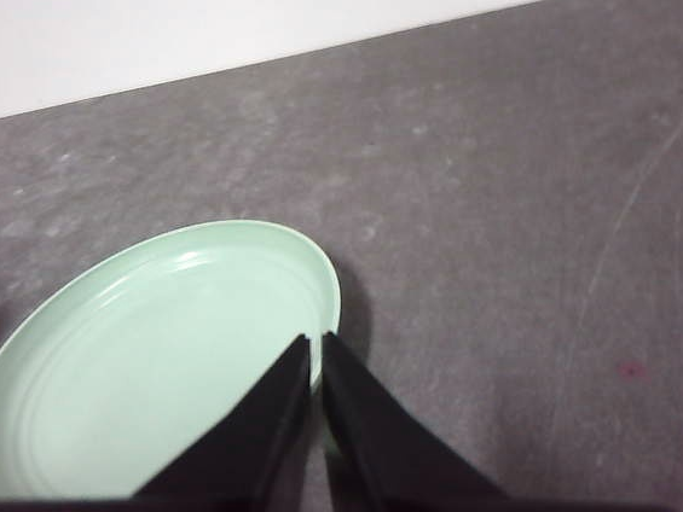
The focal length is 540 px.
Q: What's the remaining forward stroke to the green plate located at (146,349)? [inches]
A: roughly 6.5 in
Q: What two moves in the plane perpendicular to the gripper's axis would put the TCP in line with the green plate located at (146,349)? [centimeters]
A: left 9.7 cm, down 11.3 cm
